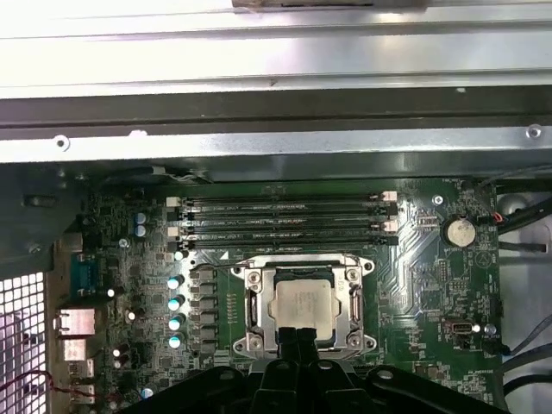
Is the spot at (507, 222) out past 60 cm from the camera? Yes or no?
no
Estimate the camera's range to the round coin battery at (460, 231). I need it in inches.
9.5 in
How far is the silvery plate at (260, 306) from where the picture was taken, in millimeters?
239 mm
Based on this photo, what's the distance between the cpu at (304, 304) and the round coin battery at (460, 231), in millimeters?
121 mm
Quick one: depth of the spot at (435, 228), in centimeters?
24.7 cm
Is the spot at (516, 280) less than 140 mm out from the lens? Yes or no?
no
